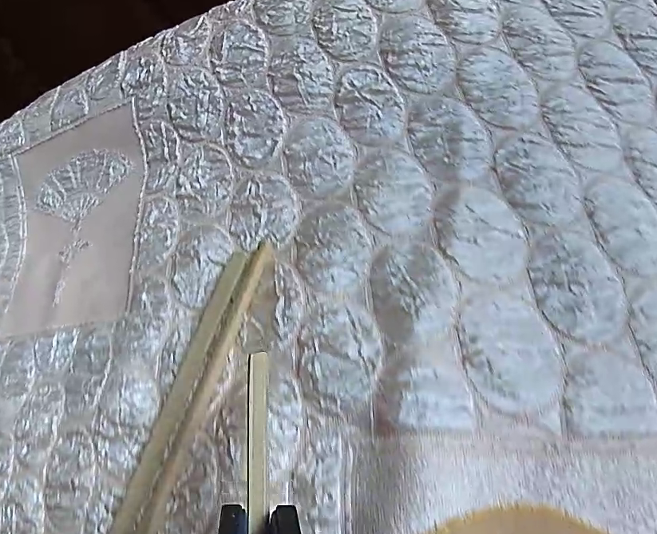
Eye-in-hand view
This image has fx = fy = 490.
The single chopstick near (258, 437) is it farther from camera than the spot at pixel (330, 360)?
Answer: No
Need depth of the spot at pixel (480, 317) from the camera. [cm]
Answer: About 15.7 cm
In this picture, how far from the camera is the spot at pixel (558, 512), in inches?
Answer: About 4.4 in
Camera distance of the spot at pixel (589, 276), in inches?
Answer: About 6.0 in
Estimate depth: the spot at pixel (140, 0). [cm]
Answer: About 72.0 cm
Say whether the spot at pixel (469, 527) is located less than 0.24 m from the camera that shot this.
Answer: Yes
